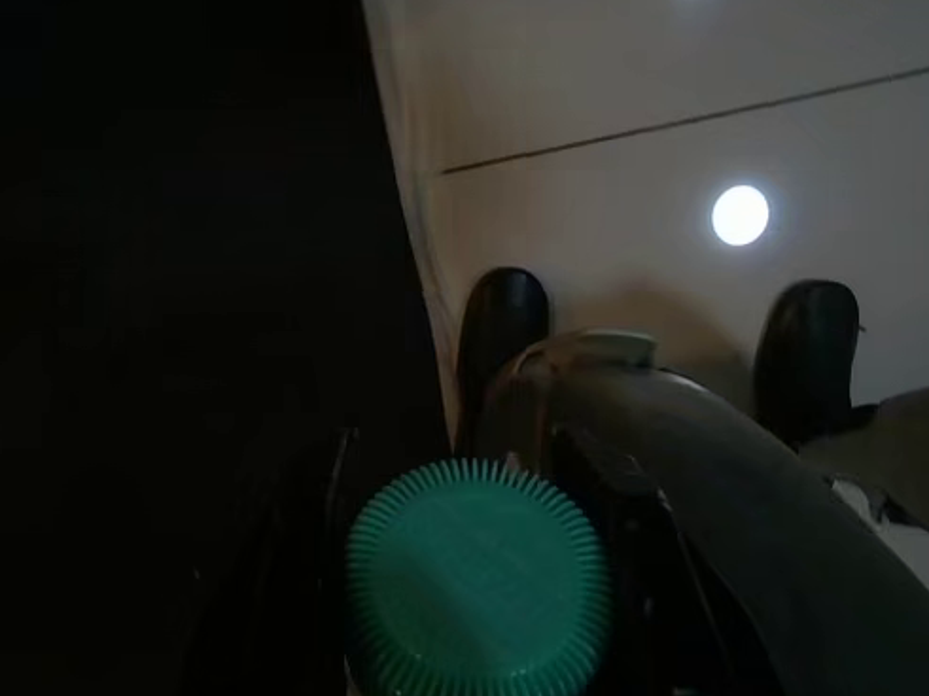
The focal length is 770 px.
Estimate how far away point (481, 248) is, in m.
0.56
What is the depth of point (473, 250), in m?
0.56
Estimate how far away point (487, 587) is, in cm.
7.8
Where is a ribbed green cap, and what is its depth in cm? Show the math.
Pixel: (477, 615)
Edges: (347, 610), (610, 610)
Size in pixels = 610 - 347 = 263 px
Real size ≈ 2.7 cm
Distance = focal length · real size / size in pixels = 770 · 2.7 / 263 = 7.9 cm
